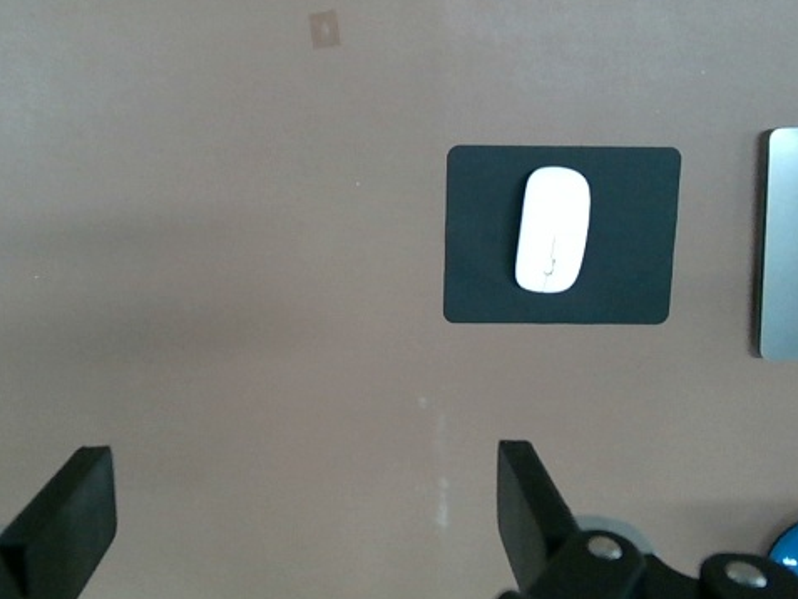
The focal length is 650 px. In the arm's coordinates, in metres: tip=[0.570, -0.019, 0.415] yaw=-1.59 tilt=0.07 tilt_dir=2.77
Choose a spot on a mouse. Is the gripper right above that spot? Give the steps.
Mouse: pixel (552, 231)
Where the gripper would land: (350, 204)
Error right in the image ≈ 0.177 m
Error up in the image ≈ -0.025 m
Image right, in the arm's axes = (cos(yaw), sin(yaw)) = (cos(-1.59), sin(-1.59)) = (-0.019, -1.000)
Image up, in the arm's axes = (-sin(yaw), cos(yaw)) = (1.000, -0.019)
Move = error right × image right + error up × image up = 0.177 × (-0.019, -1.000) + (-0.025) × (1.000, -0.019) = (-0.028, -0.177) m
New position = tip + move = (0.570, -0.019) + (-0.028, -0.177) = (0.542, -0.196) m
Length of the move = √((-0.028)² + (-0.177)²) = 0.179 m
Lined up (within 0.02 m)? 0.179 ≥ 0.02, so no
